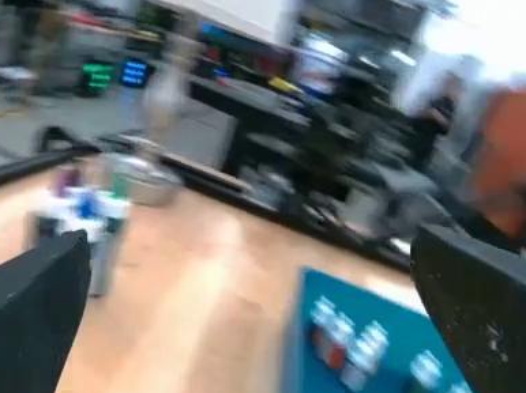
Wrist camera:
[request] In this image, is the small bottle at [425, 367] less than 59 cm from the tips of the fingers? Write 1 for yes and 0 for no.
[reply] 1
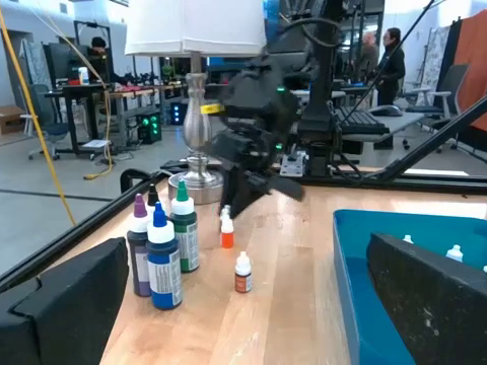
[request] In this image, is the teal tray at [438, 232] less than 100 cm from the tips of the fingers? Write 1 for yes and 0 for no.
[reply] 1
